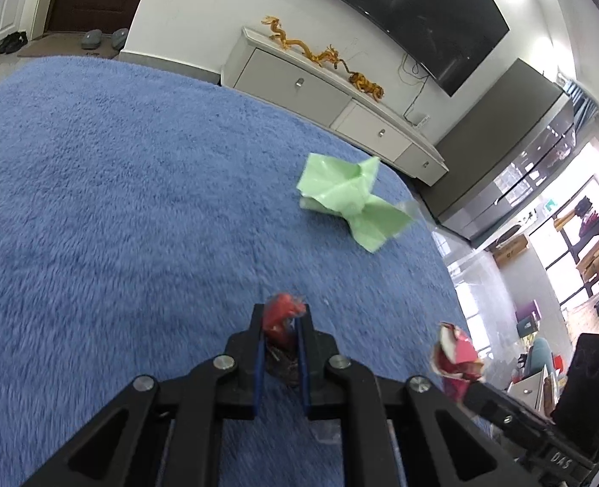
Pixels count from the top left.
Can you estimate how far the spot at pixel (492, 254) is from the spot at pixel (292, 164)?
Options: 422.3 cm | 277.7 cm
422.3 cm
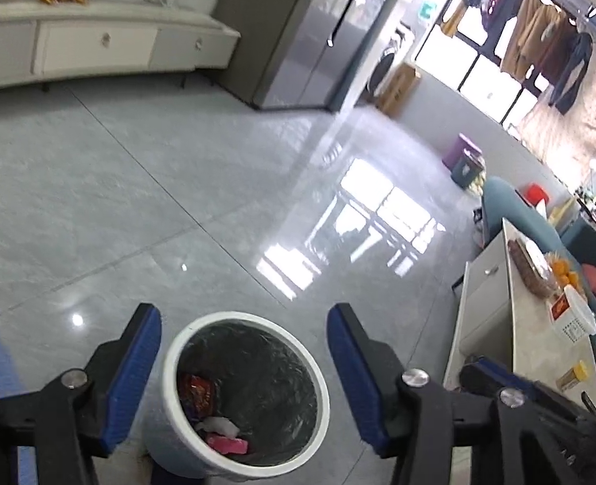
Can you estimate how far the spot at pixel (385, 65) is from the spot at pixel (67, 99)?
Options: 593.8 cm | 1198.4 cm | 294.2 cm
294.2 cm
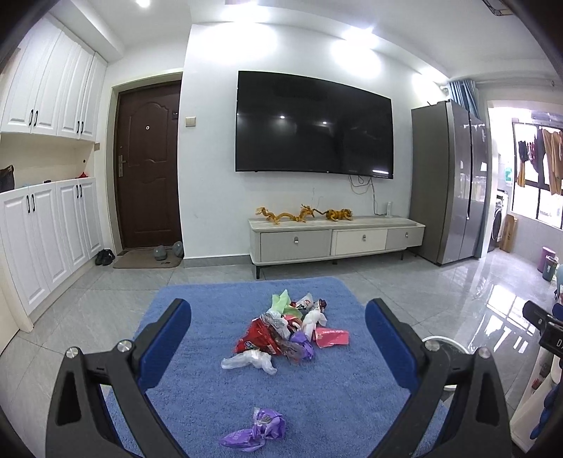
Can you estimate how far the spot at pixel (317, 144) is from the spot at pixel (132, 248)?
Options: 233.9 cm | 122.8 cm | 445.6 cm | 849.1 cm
233.9 cm
